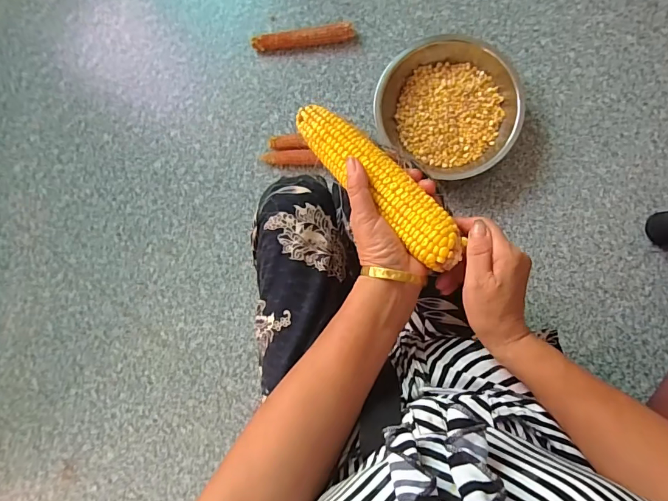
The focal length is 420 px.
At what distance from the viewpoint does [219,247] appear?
93.3cm

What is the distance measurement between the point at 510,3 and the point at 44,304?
3.911 feet

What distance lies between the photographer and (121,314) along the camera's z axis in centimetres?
96.4

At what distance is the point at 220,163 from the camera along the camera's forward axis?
94.8 cm

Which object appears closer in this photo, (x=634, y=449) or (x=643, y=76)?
(x=634, y=449)

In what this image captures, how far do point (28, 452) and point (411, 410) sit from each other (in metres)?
0.976

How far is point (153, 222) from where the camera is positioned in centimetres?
97.0

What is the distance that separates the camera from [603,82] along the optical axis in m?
0.798

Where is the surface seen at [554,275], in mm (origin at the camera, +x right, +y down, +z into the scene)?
(446, 49, 793)

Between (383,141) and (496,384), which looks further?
(383,141)

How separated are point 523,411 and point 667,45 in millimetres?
894

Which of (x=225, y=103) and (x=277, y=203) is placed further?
(x=225, y=103)

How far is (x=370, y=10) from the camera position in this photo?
903 mm

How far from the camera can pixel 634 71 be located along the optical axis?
0.785 metres

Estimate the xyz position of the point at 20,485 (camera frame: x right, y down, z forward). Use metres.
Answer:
(-0.635, 0.484, 0.968)

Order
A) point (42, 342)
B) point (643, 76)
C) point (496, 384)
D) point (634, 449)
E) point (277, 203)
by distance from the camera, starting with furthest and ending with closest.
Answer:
point (42, 342) > point (643, 76) > point (277, 203) > point (496, 384) > point (634, 449)

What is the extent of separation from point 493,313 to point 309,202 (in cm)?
23.0

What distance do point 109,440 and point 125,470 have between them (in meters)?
0.069

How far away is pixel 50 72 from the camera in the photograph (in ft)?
3.494

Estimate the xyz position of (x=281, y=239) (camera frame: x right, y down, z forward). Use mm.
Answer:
(-51, -12, 453)

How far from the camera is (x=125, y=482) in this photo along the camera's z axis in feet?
3.059

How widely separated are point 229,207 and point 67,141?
1.356 ft

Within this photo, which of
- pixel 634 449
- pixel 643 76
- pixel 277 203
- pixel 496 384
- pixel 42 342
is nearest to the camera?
pixel 634 449
